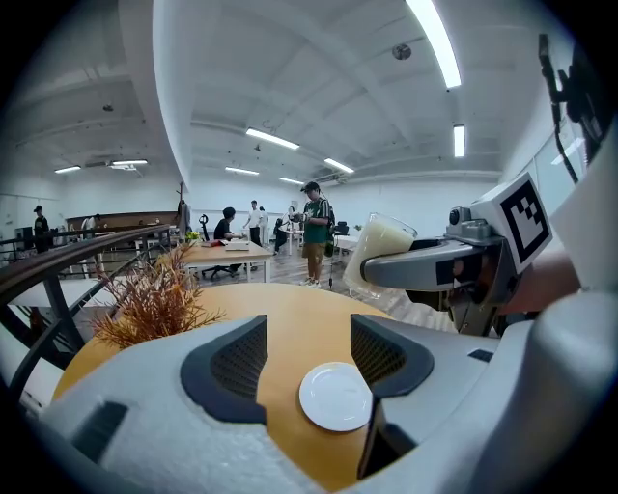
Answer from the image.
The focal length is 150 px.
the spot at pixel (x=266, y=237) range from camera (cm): 565
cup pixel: (x=379, y=253)
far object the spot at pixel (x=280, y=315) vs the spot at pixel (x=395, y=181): spot at pixel (x=395, y=181)
